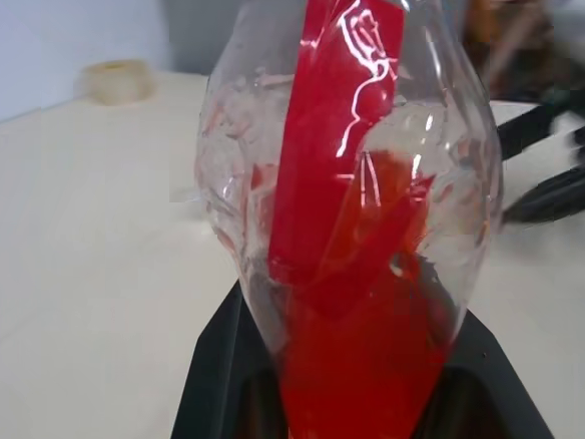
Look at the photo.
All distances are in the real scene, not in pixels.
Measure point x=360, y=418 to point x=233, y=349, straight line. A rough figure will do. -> approximately 2 cm
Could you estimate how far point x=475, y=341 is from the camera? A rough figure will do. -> approximately 7 cm
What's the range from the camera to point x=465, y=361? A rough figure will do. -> approximately 6 cm
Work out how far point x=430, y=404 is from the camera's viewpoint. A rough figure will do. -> approximately 6 cm
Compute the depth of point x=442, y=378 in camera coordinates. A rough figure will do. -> approximately 6 cm
